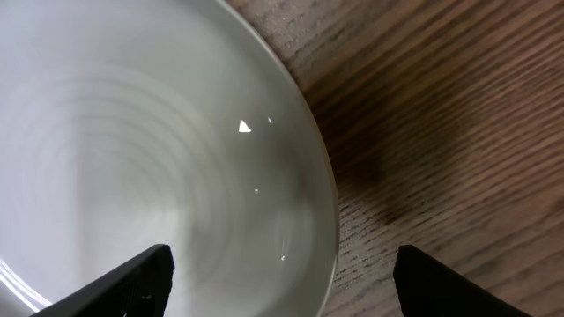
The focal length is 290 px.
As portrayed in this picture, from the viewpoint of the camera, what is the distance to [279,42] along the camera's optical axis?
0.318 feet

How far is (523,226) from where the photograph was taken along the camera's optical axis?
0.104 m

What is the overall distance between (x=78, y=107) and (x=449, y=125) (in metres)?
0.139

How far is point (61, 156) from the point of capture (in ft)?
0.392

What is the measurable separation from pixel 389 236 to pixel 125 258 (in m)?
0.116

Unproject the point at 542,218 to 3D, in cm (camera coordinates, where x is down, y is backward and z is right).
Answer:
(2.2, -10.2, 9.5)

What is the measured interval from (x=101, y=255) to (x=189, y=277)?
43 millimetres

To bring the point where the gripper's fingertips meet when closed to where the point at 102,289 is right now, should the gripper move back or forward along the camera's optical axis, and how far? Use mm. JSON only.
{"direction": "back", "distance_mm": 31}

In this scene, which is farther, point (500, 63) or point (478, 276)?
point (478, 276)

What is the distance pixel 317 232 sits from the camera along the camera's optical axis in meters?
0.115

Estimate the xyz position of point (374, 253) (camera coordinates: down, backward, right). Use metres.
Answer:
(0.038, -0.114, 0.038)

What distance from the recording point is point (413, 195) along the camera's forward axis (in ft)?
0.346

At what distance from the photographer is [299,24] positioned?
0.095 metres

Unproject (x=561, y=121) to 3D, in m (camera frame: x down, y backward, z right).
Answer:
(-0.012, -0.093, 0.092)

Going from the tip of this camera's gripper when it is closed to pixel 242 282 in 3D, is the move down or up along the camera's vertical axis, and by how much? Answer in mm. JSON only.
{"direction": "down", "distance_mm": 20}

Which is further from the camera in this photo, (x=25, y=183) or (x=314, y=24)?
(x=25, y=183)

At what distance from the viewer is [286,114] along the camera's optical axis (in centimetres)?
10.3

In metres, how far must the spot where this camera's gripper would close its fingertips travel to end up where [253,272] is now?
0.034

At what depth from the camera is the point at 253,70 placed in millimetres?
101

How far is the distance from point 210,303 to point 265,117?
90 mm

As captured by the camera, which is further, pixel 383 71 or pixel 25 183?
pixel 25 183

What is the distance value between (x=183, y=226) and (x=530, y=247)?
0.445ft

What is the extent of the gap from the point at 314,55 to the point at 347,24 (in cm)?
1.4

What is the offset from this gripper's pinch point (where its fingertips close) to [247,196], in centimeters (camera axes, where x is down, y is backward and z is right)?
(-1.9, -1.9, -1.3)

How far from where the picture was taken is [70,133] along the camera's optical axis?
116 millimetres
